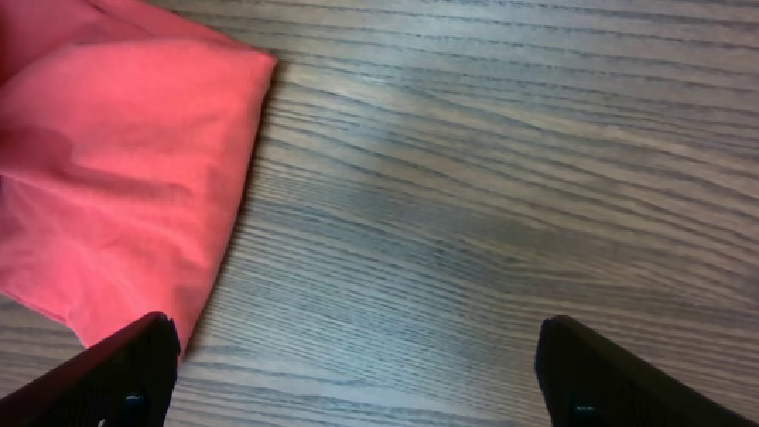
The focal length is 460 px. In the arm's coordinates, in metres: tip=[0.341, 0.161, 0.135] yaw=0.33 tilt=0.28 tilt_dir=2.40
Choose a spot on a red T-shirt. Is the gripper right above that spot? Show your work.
Red T-shirt: pixel (85, 99)
Spot straight below the gripper: (396, 188)
Error right in the image ≈ -0.160 m
Error up in the image ≈ 0.044 m
Image right, in the arm's axes = (cos(yaw), sin(yaw)) = (cos(0.33), sin(0.33)) = (0.946, 0.324)
Image up, in the arm's axes = (-sin(yaw), cos(yaw)) = (-0.324, 0.946)
Move = error right * image right + error up * image up = -0.160 * (0.946, 0.324) + 0.044 * (-0.324, 0.946) = (-0.166, -0.010) m
Goal = tip + move = (0.341, 0.161) + (-0.166, -0.010) = (0.175, 0.151) m
Distance to move = sqrt((-0.166)^2 + (-0.010)^2) = 0.166 m
Lined up (within 0.02 m)? 0.166 >= 0.02, so no
